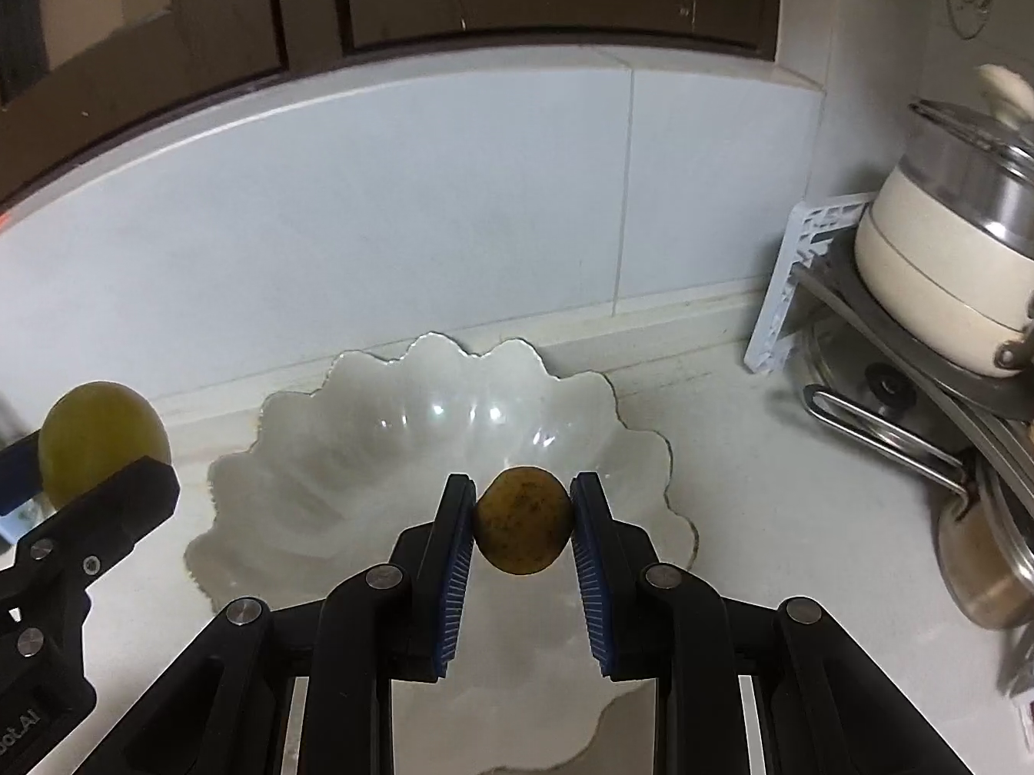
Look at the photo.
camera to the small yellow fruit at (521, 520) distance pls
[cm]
10.4
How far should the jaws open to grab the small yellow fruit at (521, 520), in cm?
2.3
